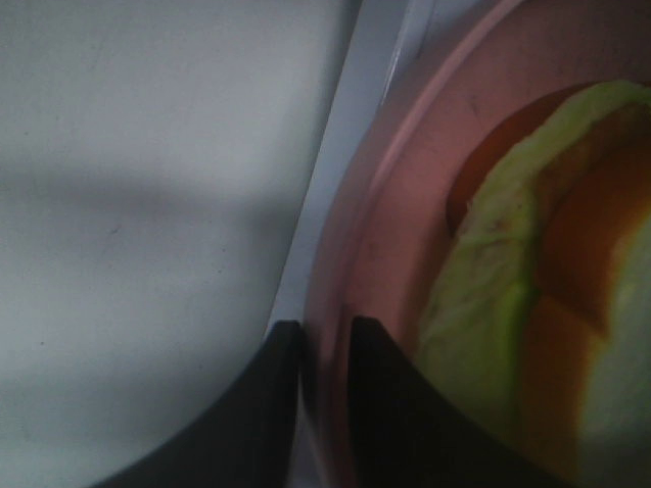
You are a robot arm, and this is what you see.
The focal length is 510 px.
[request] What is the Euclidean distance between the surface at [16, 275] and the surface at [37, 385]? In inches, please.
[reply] 1.6in.
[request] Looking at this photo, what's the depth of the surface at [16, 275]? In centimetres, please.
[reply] 16.4cm.
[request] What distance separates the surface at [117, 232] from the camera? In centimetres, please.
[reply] 17.4cm.
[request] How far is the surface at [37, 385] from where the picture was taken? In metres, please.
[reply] 0.175m.
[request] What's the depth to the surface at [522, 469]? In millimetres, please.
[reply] 64mm.
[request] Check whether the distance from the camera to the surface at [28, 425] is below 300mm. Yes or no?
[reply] Yes.
